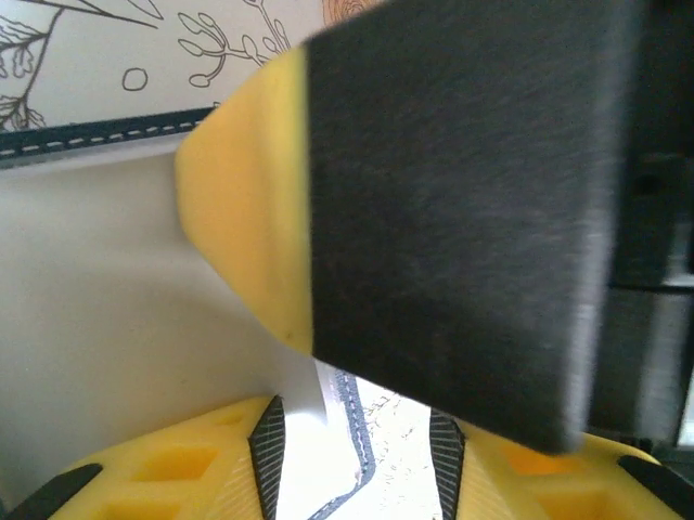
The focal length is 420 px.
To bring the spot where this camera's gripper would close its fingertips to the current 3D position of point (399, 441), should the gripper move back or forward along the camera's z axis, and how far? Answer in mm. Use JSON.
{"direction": "forward", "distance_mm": 88}

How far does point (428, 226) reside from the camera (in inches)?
1.75

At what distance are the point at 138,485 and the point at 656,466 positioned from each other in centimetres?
7.4

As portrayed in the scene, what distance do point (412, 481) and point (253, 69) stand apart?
7.14 inches

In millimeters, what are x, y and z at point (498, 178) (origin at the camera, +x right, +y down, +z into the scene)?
(15, -8, 43)

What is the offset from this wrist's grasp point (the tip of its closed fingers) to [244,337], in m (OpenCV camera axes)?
(-0.030, -0.014, 0.017)

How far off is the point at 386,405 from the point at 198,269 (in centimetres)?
10.4

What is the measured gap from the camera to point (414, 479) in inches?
7.65

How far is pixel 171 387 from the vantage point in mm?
96

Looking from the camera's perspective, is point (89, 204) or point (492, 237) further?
point (89, 204)

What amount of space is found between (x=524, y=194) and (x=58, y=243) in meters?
0.08

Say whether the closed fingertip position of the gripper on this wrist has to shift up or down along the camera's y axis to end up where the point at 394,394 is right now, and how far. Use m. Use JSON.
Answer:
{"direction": "down", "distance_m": 0.022}

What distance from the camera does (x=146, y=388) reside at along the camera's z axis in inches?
3.63

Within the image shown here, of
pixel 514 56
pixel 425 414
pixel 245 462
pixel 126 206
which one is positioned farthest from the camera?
pixel 425 414

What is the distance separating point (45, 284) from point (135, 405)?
0.03m

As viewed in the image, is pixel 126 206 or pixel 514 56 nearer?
pixel 514 56

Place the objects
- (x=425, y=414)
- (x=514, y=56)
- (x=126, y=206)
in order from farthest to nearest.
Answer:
(x=425, y=414)
(x=126, y=206)
(x=514, y=56)

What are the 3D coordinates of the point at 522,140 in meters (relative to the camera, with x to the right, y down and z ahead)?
(0.017, -0.012, 0.042)

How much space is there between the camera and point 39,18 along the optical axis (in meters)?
0.08

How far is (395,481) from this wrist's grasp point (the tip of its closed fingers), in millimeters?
108

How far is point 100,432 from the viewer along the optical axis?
84 mm

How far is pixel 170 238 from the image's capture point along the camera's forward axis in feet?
0.32

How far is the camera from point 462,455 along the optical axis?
0.239ft

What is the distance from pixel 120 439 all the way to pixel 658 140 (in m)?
0.10

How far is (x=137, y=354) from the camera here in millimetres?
91

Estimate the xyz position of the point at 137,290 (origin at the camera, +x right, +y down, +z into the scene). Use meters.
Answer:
(-0.046, 0.007, 0.091)

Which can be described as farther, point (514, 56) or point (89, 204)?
point (89, 204)
